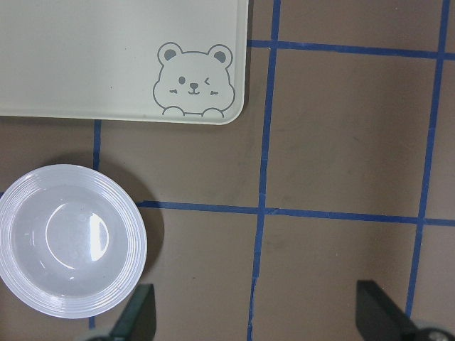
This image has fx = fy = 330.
Question: I need to know whether the tray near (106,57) is less than 20 cm from the hand's fingertips.
Answer: no

Question: how far do I still have to push forward to be even with the round plate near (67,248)
Roughly is fine. Tell me briefly.
Answer: Approx. 32 cm.

Question: For alignment with the round plate, would you move the gripper left or right? Tell me briefly.
Answer: Should be left.

